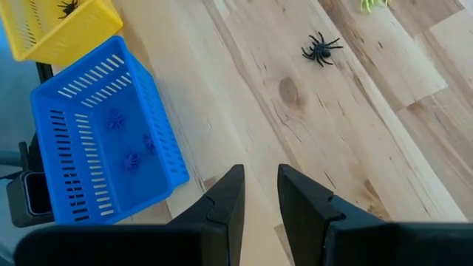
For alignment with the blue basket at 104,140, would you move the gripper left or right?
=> Left
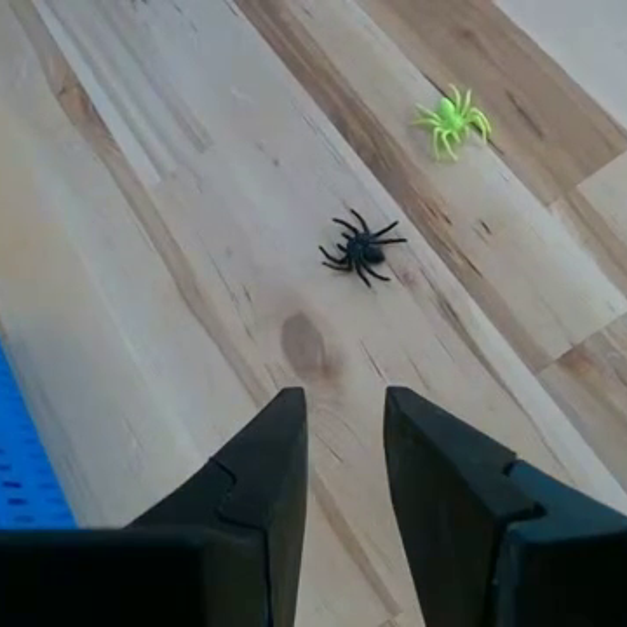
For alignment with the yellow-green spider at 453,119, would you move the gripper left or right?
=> Right
